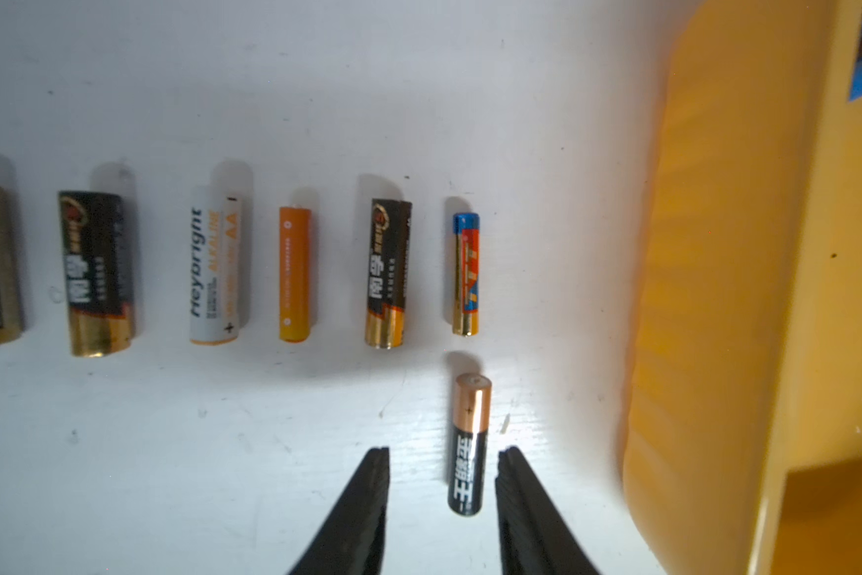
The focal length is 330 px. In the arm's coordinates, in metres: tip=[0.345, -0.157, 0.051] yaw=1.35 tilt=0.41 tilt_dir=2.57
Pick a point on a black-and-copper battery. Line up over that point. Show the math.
Black-and-copper battery: pixel (468, 443)
Spot straight below the gripper: (432, 399)
Offset right in the picture ≈ 0.012 m
Offset up in the picture ≈ -0.011 m
Picture right, in the arm's axes = (cos(yaw), sin(yaw)) = (cos(1.35), sin(1.35)) = (0.219, 0.976)
Picture up, in the arm's axes = (-sin(yaw), cos(yaw)) = (-0.976, 0.219)
Move = offset right · picture right + offset up · picture up = 0.012 · (0.219, 0.976) + (-0.011) · (-0.976, 0.219) = (0.013, 0.009) m
Target = tip + move = (0.345, -0.157) + (0.013, 0.009) = (0.358, -0.148) m
Length of the move = √(0.013² + 0.009²) = 0.016 m
Lined up before moving (within 0.02 m)? 0.016 < 0.02, so yes
